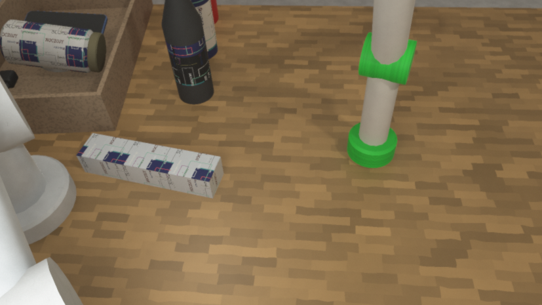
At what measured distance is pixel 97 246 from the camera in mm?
577

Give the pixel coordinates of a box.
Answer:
(152, 164)

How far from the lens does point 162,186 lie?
633 mm

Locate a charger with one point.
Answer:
[9, 78]

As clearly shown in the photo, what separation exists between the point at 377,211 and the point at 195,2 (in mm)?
441

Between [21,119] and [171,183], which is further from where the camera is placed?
[171,183]

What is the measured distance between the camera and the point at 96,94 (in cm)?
66.2

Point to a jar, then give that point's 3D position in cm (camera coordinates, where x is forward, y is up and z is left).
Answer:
(52, 46), at (73.6, 17.2, 35.7)

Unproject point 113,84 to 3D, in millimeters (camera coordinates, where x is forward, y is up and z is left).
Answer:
(717, 109, 251)

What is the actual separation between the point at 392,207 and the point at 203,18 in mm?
442

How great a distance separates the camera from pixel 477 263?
0.54 metres

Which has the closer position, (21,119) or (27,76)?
(21,119)

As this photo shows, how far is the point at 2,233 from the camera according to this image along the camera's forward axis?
0.38 meters

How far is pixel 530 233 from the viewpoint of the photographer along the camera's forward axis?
1.853 feet

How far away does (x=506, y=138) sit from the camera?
2.212 ft

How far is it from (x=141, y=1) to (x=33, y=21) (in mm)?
203

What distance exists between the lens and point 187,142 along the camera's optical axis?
2.280ft

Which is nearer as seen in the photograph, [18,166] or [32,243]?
[18,166]

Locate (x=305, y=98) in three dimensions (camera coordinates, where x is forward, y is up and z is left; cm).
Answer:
(75.2, 9.1, -5.8)

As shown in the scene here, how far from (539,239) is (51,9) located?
3.255 ft
